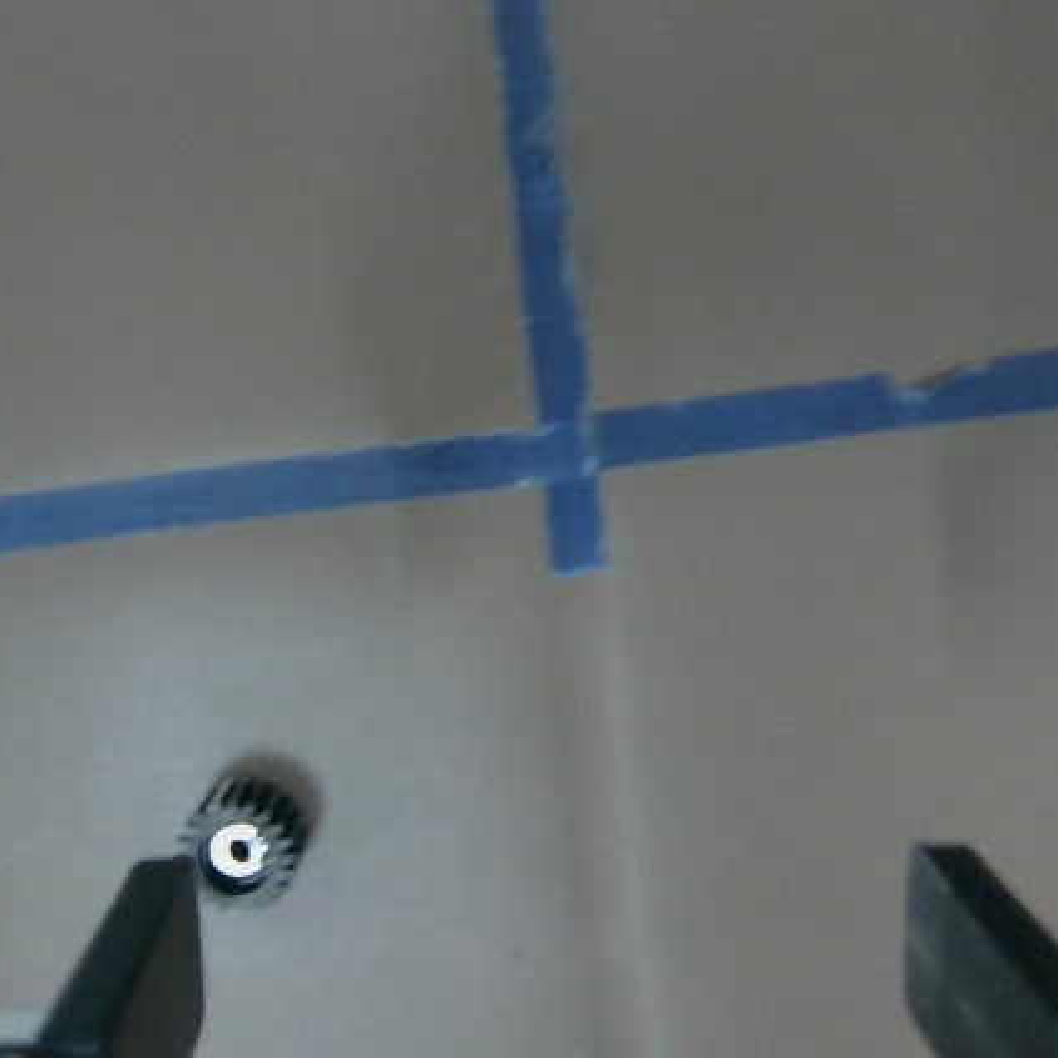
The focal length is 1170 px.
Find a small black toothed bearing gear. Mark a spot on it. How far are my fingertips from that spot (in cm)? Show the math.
Where the fingertips would meet: pixel (544, 876), depth ≈ 16.0 cm
Small black toothed bearing gear: pixel (244, 838), depth ≈ 22.0 cm
Ahead = object depth − fingertip depth = 22.0 − 16.0 = 6.0 cm
Right of the fingertips ≈ -5.2 cm
Down from the fingertips ≈ 1.4 cm
Distance = √(ahead² + right² + down²) = √(6.0² + (-5.2)² + 1.4²) = 8.1 cm
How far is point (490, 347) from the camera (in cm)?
20.4
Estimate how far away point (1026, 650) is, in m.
0.207
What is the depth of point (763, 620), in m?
0.209
